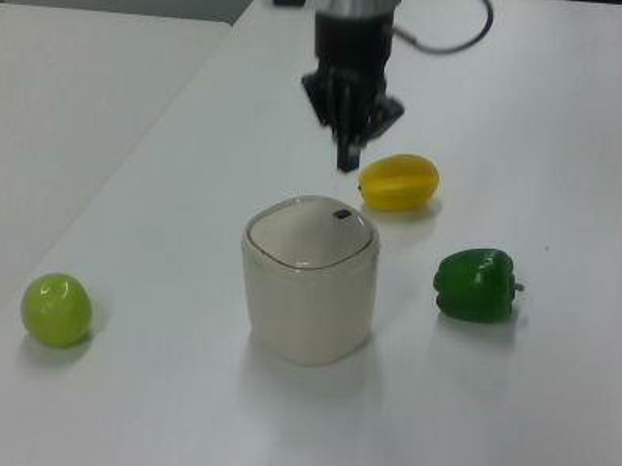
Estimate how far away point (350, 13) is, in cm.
86.6
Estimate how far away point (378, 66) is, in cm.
90.7
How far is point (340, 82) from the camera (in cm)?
94.7
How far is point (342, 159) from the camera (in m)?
0.99
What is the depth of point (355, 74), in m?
0.93
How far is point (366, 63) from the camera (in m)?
0.90
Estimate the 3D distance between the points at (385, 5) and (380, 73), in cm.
7.0
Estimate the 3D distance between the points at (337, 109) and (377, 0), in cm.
13.3
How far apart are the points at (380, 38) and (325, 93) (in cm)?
11.2
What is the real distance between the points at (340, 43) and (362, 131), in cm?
9.7
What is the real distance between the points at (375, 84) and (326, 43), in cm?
6.1
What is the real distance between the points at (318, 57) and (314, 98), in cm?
7.6
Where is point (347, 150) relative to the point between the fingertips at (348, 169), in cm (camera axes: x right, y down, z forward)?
-0.5, -1.7, -2.5
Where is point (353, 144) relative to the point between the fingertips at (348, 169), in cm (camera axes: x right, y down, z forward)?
0.0, -2.3, -3.3
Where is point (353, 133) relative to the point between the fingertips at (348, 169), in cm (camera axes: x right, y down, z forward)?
-0.1, -3.3, -4.3
